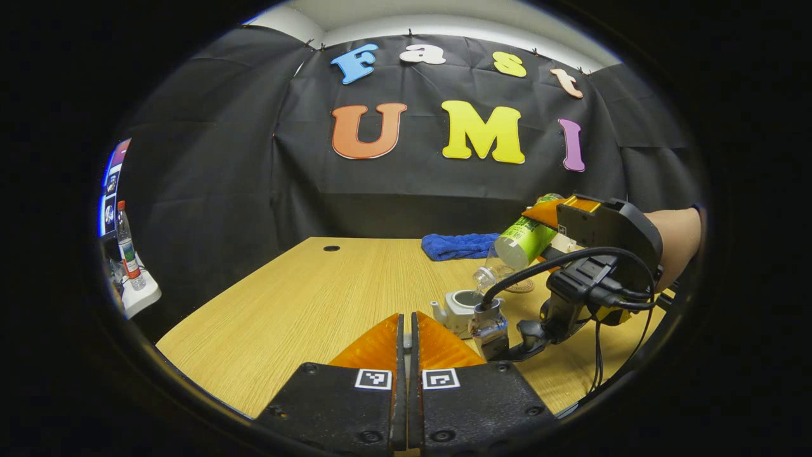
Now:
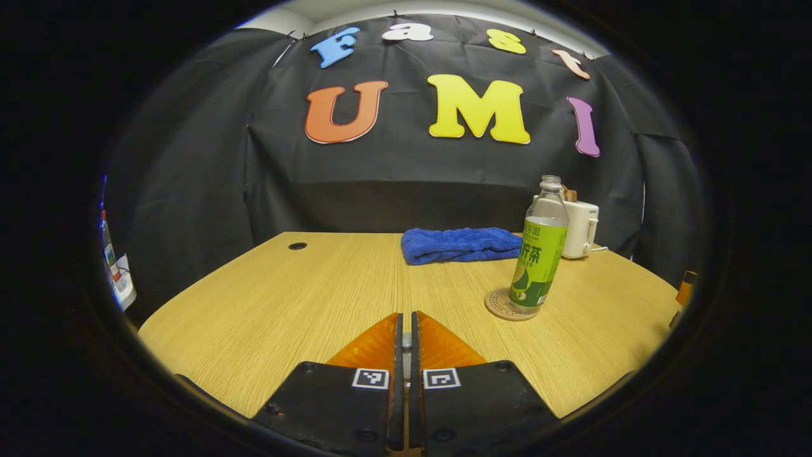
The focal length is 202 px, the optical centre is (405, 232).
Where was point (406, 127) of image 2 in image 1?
[422, 147]
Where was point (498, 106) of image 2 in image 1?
[500, 130]
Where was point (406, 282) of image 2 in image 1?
[435, 274]
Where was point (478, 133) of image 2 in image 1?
[482, 155]
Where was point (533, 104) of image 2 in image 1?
[528, 127]
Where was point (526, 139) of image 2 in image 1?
[521, 160]
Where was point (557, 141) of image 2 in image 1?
[547, 160]
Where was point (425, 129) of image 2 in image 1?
[439, 151]
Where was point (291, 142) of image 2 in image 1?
[318, 154]
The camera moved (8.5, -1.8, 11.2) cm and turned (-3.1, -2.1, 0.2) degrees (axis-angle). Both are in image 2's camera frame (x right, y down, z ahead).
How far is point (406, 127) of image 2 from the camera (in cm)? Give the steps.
Same point in image 1: (422, 147)
Lens distortion: too large to triangulate
Depth ≈ 54.1 cm
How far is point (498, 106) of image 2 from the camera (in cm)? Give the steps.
Same point in image 1: (500, 130)
Lens distortion: too large to triangulate
Depth ≈ 48.7 cm
